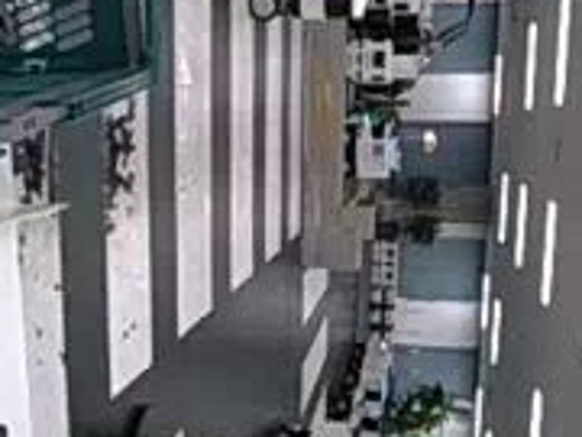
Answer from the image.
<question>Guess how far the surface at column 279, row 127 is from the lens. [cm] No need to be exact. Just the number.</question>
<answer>536</answer>
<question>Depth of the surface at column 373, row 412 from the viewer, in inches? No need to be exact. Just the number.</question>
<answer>383</answer>
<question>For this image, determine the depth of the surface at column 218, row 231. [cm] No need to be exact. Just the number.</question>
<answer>382</answer>
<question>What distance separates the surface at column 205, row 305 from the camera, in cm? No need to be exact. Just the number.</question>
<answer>365</answer>
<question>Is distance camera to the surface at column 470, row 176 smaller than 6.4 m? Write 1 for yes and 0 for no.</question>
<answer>0</answer>
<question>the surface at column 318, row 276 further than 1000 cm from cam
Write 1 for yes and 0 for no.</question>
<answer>0</answer>
